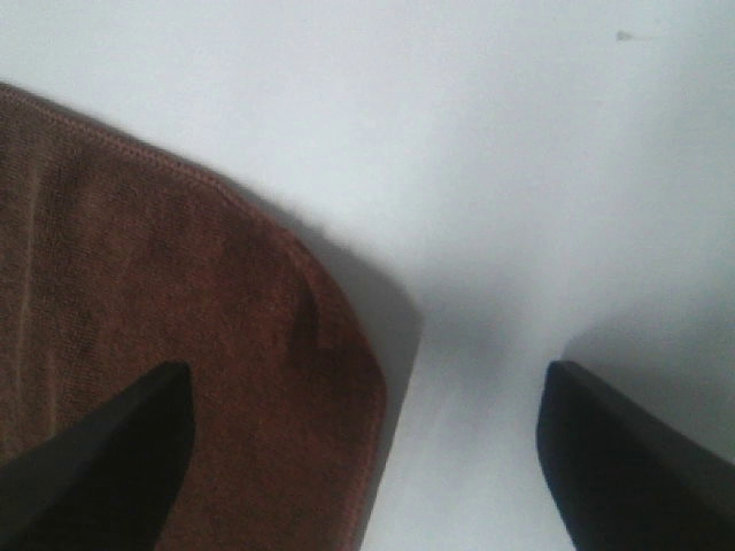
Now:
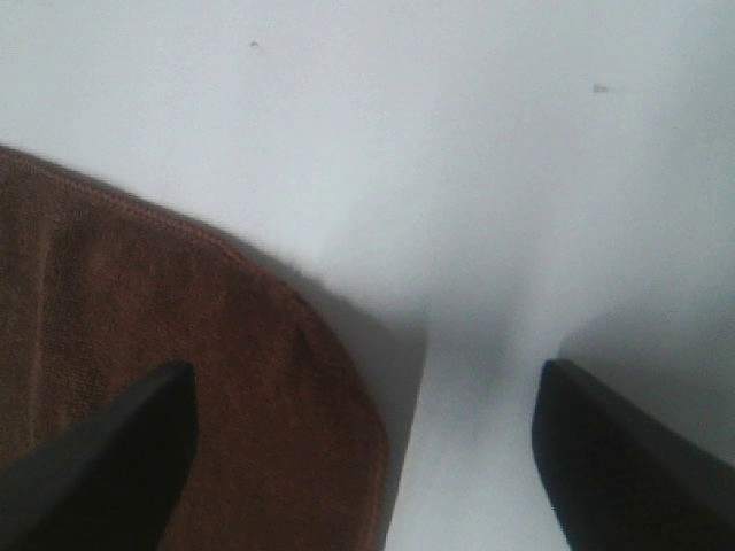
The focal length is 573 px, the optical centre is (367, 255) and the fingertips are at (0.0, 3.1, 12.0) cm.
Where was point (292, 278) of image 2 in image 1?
[293, 224]
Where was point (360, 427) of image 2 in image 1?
[357, 375]
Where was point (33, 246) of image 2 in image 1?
[23, 184]
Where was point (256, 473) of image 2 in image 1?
[250, 423]
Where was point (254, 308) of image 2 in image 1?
[253, 254]
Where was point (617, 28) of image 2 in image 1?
out of view
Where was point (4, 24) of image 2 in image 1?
out of view
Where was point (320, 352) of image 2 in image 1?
[321, 300]
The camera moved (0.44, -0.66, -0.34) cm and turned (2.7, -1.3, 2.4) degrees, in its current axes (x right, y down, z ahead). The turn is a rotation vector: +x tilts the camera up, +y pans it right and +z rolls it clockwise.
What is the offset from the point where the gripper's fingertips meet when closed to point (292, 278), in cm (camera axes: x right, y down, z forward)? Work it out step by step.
Same point in image 1: (293, 224)
Lens distortion: small
With the camera's turn undone = (293, 224) rotated by (-2.7, 1.3, -2.4) degrees = (306, 254)
Shift in y = 254 − 278 = -24 px
Pixels from centre = 254 − 255 = -1 px
Depth = (focal length × move down − pixels from centre × move ahead) ÷ shift = (573 × (-0.66) − (-1) × (-0.34)) ÷ (-24) = (-378.18 − 0.34) ÷ (-24) = -378.52 ÷ (-24) = 15.8 cm
Right of the camera = (x − centre x) × depth ÷ focal length = (292 − 367) × 15.8 ÷ 573 = -2.1 cm
Down from the camera = (y − centre y) × depth ÷ focal length = (278 − 255) × 15.8 ÷ 573 = 0.6 cm
From the fingertips = (right, down, depth) − fingertips = (-2.1, 0.6, 15.8) − (0.0, 3.1, 12.0) = (-2.1, -2.5, 3.8) cm
If I closed now, would that point be between the fingertips? no
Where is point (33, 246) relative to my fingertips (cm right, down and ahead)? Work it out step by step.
Same point in image 1: (23, 184)
Lens distortion: small
With the camera's turn undone = (23, 184) rotated by (-2.7, 1.3, -2.4) degrees = (40, 226)
Shift in y = 226 − 246 = -20 px
Pixels from centre = 226 − 255 = -29 px
Depth = (focal length × move down − pixels from centre × move ahead) ÷ shift = (573 × (-0.66) − (-29) × (-0.34)) ÷ (-20) = (-378.18 − 9.86) ÷ (-20) = -388.04 ÷ (-20) = 19.4 cm
Right of the camera = (x − centre x) × depth ÷ focal length = (33 − 367) × 19.4 ÷ 573 = -11.3 cm
Down from the camera = (y − centre y) × depth ÷ focal length = (246 − 255) × 19.4 ÷ 573 = -0.3 cm
From the fingertips = (right, down, depth) − fingertips = (-11.3, -0.3, 19.4) − (0.0, 3.1, 12.0) = (-11.3, -3.4, 7.4) cm
If I closed now, would that point be between the fingertips? no
